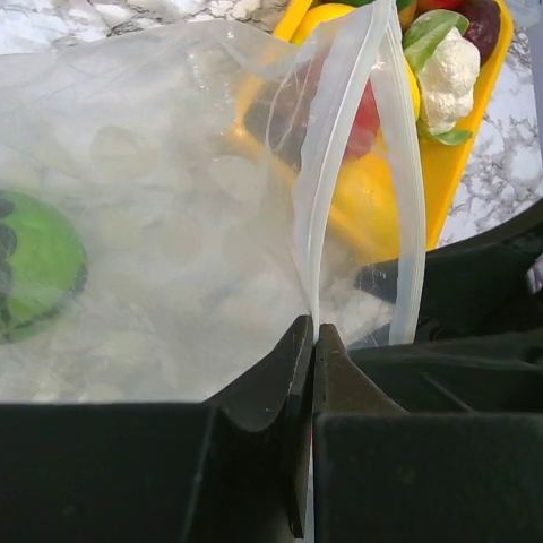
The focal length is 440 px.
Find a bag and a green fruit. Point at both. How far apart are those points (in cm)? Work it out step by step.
Bag: pixel (187, 187), depth ≈ 35.2 cm
Green fruit: pixel (26, 253), depth ≈ 28.9 cm
Gap in the image plane ≈ 10.3 cm
Depth gap = 35.2 − 28.9 = 6.3 cm
Distance = √(gap in the image plane² + depth gap²) = √(10.3² + 6.3²) = 12.1 cm
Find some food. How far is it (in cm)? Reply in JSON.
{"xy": [444, 59], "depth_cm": 41.0}
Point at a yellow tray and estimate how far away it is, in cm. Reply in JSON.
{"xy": [444, 163], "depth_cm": 49.1}
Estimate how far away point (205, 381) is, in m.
0.339
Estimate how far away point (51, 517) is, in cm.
2.9
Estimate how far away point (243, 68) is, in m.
0.372
